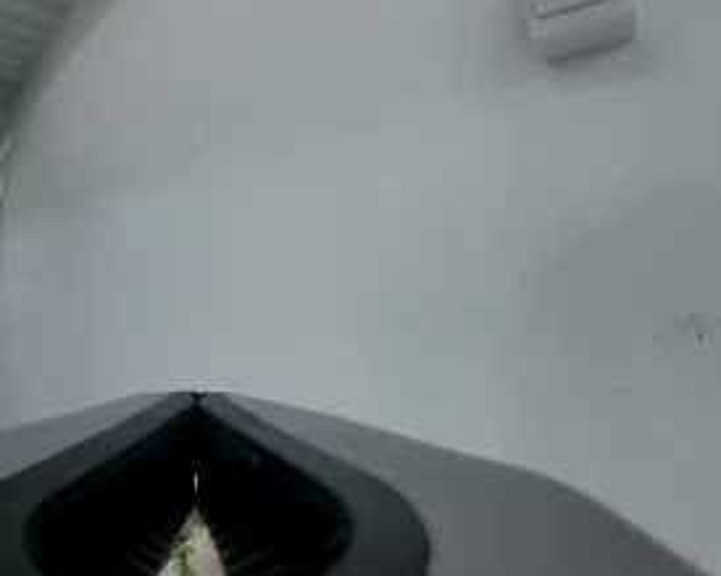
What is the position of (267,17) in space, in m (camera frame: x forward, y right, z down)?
(0.507, -0.115, -0.413)

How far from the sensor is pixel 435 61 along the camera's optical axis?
0.378m

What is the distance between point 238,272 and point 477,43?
0.397 metres

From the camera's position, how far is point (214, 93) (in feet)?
1.886

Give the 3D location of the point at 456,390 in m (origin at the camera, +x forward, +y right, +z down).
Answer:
(0.370, 0.085, 0.089)

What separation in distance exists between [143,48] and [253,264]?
27.95 inches

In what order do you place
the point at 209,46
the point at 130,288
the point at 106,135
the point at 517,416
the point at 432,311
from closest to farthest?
the point at 517,416
the point at 432,311
the point at 209,46
the point at 130,288
the point at 106,135

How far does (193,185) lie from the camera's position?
597mm

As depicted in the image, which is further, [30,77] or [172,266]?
[30,77]

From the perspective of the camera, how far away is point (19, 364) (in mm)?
1231

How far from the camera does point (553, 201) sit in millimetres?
330

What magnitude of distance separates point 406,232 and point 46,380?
124.2cm

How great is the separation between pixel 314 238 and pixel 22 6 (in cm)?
231.1

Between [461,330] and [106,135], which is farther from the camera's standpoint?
[106,135]

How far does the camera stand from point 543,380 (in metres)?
0.334

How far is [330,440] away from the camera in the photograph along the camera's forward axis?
0.255 ft

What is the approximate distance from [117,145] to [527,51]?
896 millimetres

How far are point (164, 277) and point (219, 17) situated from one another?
50.0 centimetres

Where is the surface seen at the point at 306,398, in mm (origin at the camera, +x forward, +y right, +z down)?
(457, -56, 126)

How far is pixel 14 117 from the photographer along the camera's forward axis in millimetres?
1924

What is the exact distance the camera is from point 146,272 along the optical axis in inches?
26.50

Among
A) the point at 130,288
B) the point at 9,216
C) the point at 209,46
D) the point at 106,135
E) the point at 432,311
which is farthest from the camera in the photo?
the point at 9,216

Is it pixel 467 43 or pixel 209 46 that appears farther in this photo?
pixel 209 46
